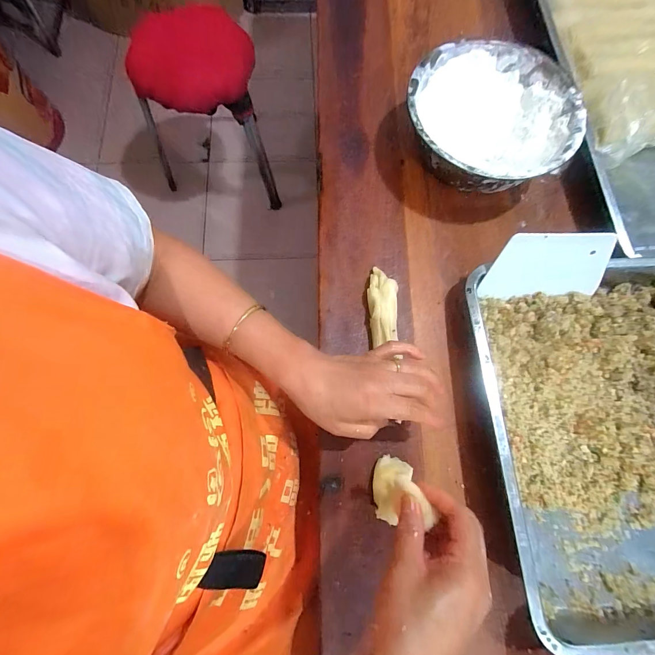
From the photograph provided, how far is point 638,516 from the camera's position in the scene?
0.369 meters

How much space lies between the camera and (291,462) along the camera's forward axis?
41.2 centimetres

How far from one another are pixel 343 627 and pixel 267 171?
4.187 ft

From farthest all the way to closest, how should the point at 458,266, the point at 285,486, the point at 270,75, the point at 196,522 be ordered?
1. the point at 270,75
2. the point at 458,266
3. the point at 285,486
4. the point at 196,522

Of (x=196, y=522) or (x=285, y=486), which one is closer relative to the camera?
(x=196, y=522)

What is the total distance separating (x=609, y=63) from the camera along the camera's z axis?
1.665 feet

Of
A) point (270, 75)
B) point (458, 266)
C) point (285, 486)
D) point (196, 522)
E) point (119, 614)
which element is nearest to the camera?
point (119, 614)

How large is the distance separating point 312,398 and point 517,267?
0.297 meters

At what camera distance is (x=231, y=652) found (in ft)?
1.186

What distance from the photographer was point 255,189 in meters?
1.264

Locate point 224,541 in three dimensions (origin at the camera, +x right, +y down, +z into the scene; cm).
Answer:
(-9.4, 19.5, 30.6)

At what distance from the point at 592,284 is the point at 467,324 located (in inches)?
6.55

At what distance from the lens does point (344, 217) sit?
46.7cm

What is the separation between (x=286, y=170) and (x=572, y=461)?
4.432 feet

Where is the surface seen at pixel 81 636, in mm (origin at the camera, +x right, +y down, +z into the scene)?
(-104, 130, 141)

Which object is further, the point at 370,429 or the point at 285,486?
the point at 285,486

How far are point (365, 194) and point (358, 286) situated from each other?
0.141 meters

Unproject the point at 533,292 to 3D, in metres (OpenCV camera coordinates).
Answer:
(0.264, -0.045, 0.429)

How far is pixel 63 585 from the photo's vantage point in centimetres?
13.2

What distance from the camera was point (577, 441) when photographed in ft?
1.275

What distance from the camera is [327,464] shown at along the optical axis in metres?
0.388

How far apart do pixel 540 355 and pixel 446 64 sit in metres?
0.415

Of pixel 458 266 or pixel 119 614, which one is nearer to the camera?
pixel 119 614
